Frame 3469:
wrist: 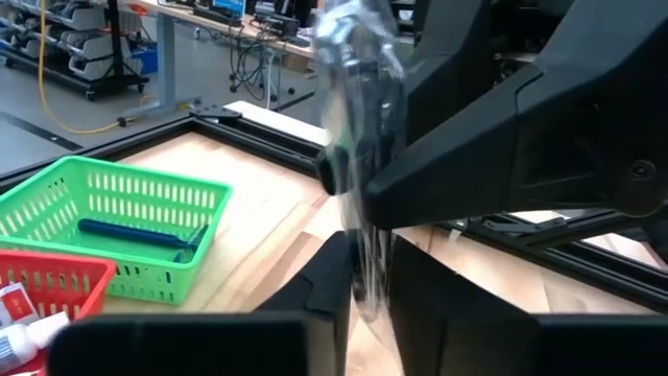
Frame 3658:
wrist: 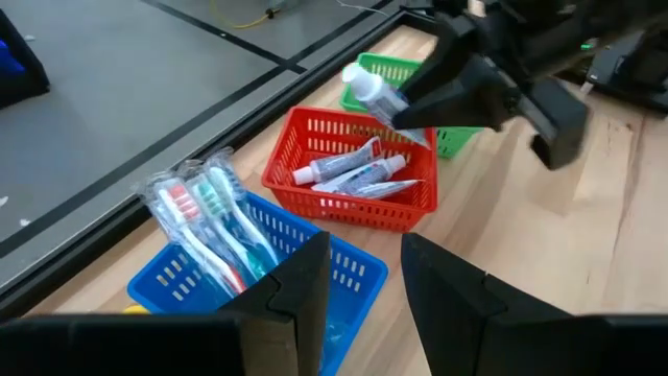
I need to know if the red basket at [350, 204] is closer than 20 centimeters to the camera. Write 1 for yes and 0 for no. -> 0
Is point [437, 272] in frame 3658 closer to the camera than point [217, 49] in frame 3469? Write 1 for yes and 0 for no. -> 1
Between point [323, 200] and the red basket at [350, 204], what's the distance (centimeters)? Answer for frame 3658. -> 2.5
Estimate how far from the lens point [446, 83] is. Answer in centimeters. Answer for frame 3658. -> 26.7
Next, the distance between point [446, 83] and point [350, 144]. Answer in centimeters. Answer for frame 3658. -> 13.7
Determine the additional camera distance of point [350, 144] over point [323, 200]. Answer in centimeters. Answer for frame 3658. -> 7.5
